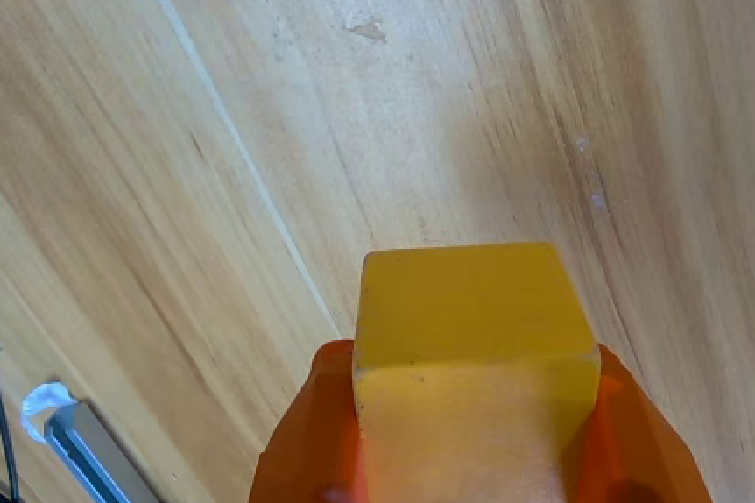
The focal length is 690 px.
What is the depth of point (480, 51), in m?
0.197
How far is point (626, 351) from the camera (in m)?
0.240
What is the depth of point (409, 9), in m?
0.193
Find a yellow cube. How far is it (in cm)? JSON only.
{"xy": [475, 360], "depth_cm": 11.5}
